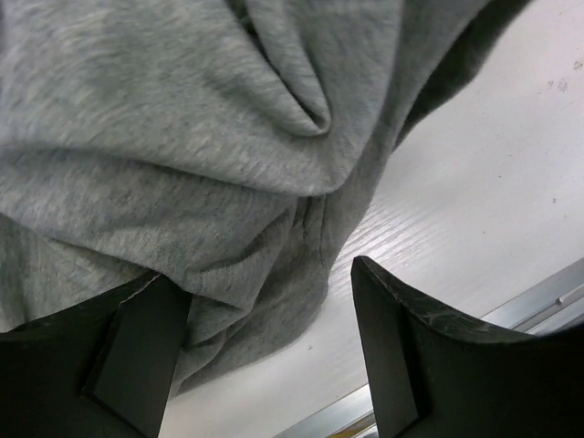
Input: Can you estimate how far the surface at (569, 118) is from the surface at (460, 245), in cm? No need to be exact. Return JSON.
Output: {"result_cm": 10}
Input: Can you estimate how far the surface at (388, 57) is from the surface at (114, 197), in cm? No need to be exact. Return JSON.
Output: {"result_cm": 9}
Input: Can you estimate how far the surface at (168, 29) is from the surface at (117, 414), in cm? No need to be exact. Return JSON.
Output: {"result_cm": 10}
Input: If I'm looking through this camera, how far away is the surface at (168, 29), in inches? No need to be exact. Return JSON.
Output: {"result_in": 4}
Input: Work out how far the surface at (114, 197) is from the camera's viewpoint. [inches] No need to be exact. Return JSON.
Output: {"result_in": 4}
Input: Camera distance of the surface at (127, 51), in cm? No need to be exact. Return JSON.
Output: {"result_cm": 9}
